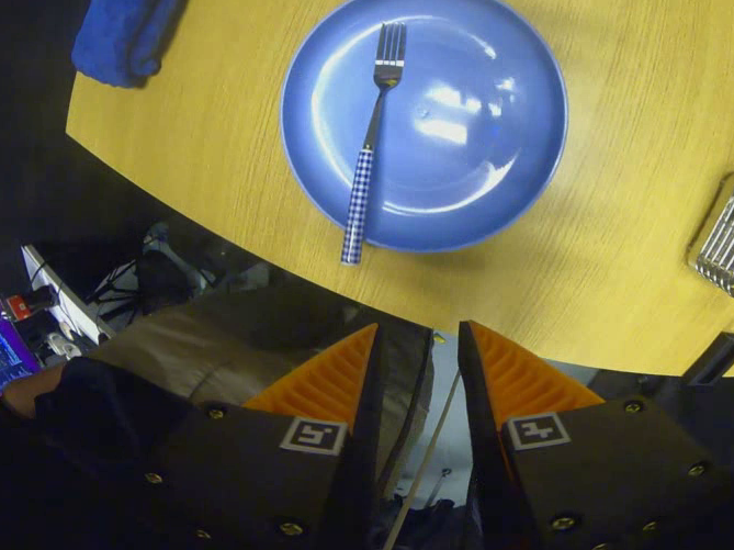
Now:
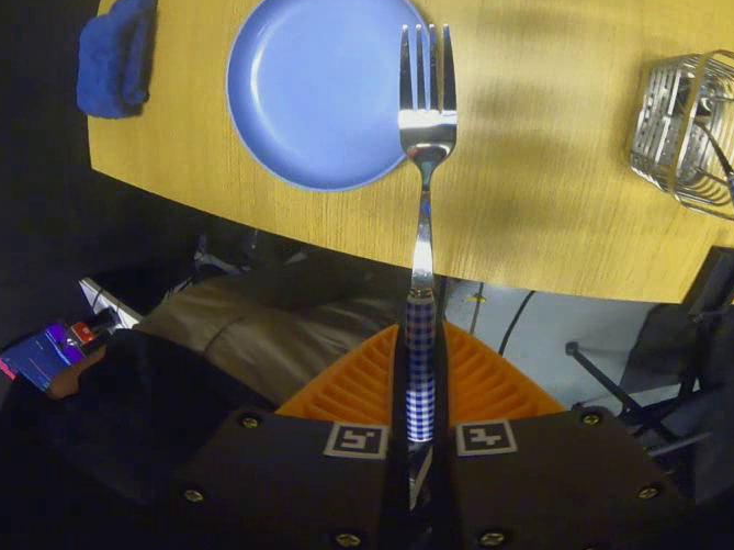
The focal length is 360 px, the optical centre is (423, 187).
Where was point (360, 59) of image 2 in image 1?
[464, 99]
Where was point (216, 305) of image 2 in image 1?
[198, 343]
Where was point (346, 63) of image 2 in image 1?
[445, 98]
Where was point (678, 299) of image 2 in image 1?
[680, 372]
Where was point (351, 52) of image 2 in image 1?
[455, 87]
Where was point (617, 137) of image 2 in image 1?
[685, 233]
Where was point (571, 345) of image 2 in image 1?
hidden
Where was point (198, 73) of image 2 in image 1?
[235, 57]
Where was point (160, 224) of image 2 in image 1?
[120, 203]
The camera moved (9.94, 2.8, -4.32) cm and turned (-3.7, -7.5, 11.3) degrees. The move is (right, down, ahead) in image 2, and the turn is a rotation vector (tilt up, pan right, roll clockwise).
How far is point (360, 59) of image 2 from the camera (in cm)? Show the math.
Same point in image 1: (464, 99)
Lens distortion: too large to triangulate
Depth ~ 28.7 cm
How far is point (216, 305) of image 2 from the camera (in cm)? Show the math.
Same point in image 1: (198, 343)
Lens distortion: too large to triangulate
Depth ~ 32.4 cm
